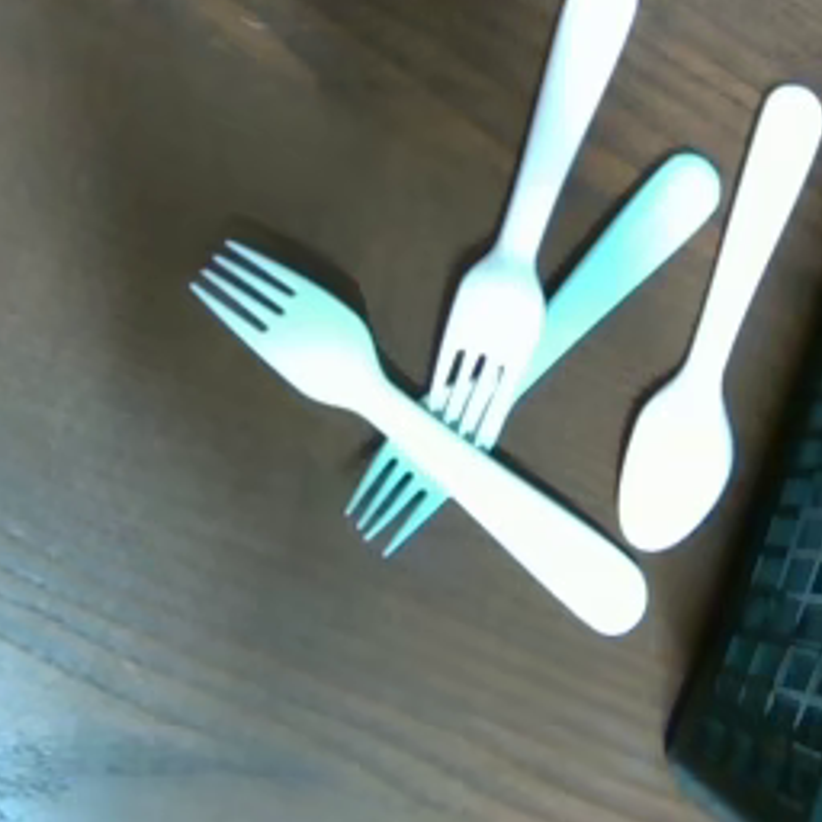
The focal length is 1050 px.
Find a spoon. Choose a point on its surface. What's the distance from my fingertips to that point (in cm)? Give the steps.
Where the fingertips would meet: pixel (356, 646), depth ≈ 9.5 cm
Spoon: pixel (675, 451), depth ≈ 31.2 cm
Ahead = object depth - fingertip depth = 31.2 - 9.5 = 21.7 cm
Right of the fingertips ≈ 9.3 cm
Down from the fingertips ≈ 1.8 cm
Distance = √(ahead² + right² + down²) = √(21.7² + 9.3² + 1.8²) = 23.7 cm
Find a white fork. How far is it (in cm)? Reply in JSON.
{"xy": [499, 303], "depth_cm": 29.8}
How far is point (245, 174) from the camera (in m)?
0.300
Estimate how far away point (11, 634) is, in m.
0.267
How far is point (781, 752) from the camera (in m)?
0.259
